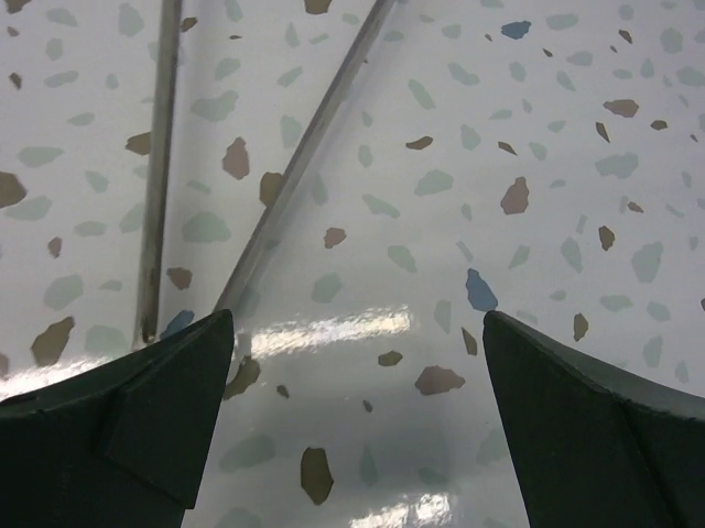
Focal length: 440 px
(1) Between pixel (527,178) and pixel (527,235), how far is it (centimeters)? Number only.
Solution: 3.1
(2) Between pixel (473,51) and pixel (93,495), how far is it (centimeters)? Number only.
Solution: 24.7
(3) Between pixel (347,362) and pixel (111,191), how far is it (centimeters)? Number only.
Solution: 12.5
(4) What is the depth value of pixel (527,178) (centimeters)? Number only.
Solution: 21.6
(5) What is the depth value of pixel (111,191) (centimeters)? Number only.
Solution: 18.5
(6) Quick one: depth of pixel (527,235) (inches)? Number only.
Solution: 8.1
